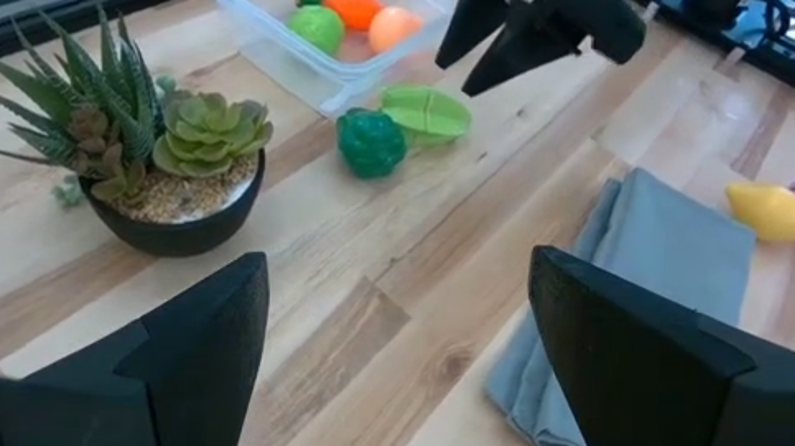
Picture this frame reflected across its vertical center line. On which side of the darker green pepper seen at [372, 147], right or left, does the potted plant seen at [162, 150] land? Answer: right
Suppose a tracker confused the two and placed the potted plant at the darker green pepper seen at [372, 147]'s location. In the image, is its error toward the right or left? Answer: right
